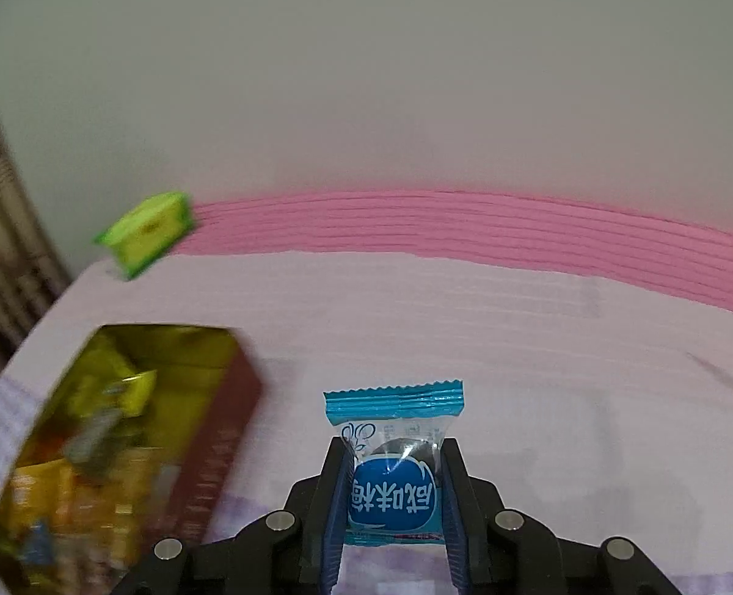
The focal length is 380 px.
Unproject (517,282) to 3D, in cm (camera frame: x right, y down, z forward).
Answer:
(12.5, -1.5, 29.7)

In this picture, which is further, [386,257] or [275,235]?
[275,235]

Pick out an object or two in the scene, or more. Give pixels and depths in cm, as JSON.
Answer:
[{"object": "blue candy packet", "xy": [393, 469], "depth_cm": 9.4}]

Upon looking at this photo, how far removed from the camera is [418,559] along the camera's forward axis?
151mm

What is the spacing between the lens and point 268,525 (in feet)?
0.228

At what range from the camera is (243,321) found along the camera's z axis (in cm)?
31.7

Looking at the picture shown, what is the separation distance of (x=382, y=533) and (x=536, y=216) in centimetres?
36.6

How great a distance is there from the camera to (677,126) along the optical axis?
277 mm

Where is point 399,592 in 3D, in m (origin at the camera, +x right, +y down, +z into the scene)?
(0.014, 0.139, 0.139)

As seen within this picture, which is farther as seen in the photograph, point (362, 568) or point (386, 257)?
point (386, 257)

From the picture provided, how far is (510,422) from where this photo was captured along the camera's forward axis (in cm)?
20.1

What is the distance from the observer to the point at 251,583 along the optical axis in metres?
0.052

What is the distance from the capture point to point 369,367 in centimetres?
25.3

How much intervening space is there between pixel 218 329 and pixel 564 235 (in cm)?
32.4

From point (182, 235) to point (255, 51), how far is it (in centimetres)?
27.1

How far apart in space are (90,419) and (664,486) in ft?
1.289

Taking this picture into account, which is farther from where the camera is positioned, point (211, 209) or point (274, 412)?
point (211, 209)

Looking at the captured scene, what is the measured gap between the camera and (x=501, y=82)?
33.8 cm
